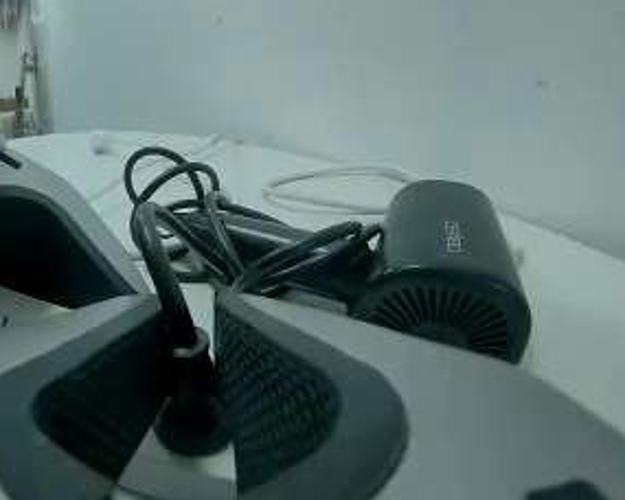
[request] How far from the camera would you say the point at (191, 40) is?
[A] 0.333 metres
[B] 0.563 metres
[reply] [B]
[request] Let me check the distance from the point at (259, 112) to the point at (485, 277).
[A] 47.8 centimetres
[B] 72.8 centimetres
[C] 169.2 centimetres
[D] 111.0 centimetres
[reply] [A]
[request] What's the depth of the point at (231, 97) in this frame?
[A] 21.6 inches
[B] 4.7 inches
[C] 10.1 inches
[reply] [A]
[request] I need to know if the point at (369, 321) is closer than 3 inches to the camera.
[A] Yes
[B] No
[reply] [B]
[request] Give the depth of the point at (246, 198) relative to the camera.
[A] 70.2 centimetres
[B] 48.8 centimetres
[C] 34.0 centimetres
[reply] [C]
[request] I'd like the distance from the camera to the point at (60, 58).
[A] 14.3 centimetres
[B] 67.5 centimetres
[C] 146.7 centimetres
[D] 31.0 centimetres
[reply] [C]
